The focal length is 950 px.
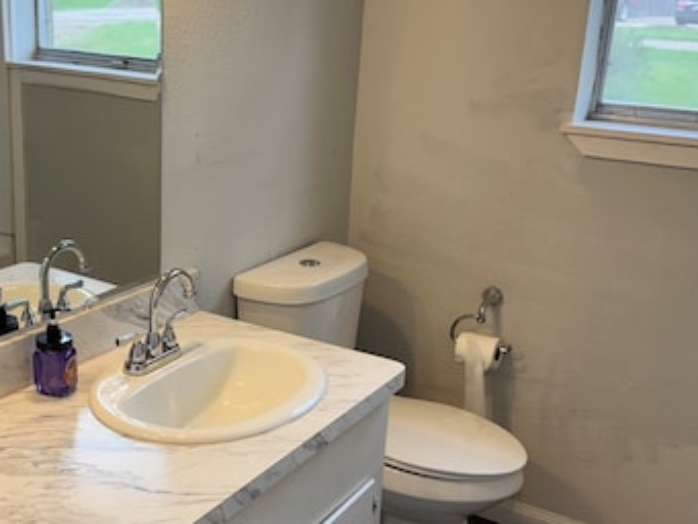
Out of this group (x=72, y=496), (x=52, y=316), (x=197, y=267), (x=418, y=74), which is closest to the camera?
(x=72, y=496)

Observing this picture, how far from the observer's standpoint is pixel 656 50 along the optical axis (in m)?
2.43

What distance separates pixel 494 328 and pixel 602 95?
66 centimetres

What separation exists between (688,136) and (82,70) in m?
1.40

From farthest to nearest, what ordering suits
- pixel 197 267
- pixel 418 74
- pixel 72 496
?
pixel 418 74, pixel 197 267, pixel 72 496

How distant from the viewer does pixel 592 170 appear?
244 centimetres

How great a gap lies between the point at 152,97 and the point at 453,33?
36.9 inches

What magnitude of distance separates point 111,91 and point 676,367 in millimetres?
1534

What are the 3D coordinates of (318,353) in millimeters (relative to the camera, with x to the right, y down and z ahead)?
(-63, 185, 1922)

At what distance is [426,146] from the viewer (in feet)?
8.64

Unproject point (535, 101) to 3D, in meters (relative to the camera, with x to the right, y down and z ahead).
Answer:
(0.45, -0.39, 2.47)

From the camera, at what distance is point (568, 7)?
7.80 ft

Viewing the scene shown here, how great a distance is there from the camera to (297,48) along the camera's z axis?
235cm

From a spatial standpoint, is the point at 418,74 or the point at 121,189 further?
the point at 418,74

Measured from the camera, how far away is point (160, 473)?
4.62ft

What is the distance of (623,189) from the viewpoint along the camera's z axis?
2.42 m

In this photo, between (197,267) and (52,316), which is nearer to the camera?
(52,316)

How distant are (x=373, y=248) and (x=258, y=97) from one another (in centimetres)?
70

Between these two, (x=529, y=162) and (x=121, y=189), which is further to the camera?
(x=529, y=162)

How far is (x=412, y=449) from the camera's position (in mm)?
2270

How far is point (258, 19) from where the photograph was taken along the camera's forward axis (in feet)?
7.14

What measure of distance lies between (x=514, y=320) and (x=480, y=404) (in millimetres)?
249

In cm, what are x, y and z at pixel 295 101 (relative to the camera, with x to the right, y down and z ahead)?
(-14, -40, 240)
